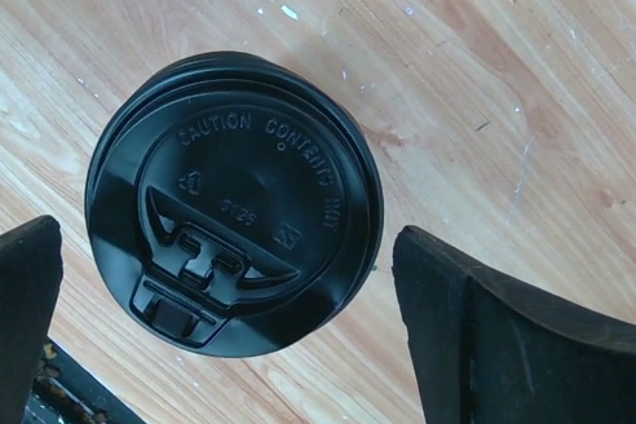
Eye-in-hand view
(1) how far is the upright takeout coffee at pixel 233,204 off the gripper centerline, left or right? Reply in plain English.
Solution: 2 mm right, approximately.
(2) Tell me how much farther the gripper must advance to line up with the upright takeout coffee at pixel 233,204. Reply in plain English.
Solution: 8 mm in the pointing direction.
